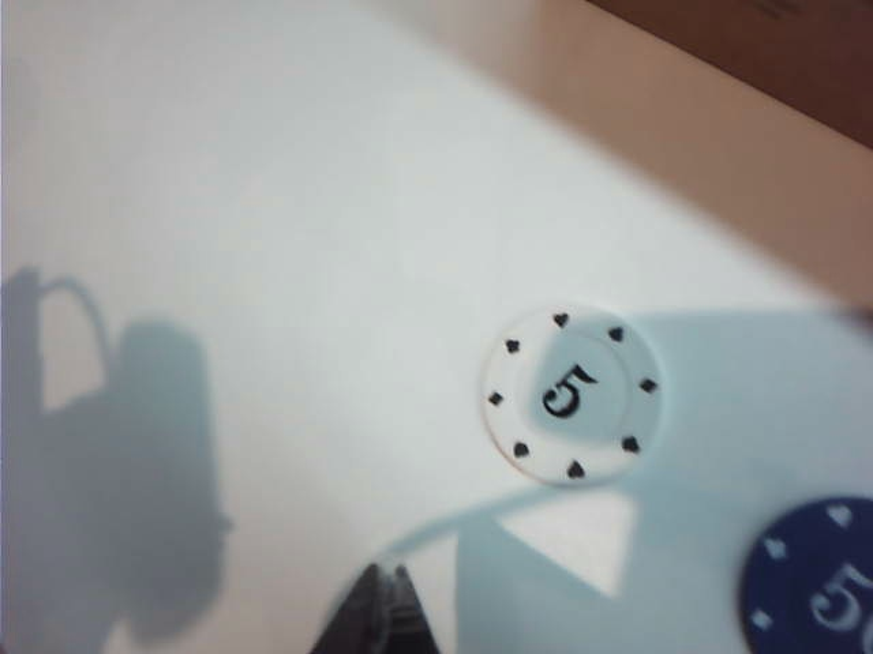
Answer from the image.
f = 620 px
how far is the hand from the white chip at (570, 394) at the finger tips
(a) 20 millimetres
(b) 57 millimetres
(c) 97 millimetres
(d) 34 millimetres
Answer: b
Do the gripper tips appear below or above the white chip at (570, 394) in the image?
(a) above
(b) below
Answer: b
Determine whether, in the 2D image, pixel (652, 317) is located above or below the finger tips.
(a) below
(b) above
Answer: b
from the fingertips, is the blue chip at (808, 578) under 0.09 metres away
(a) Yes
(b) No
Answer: a
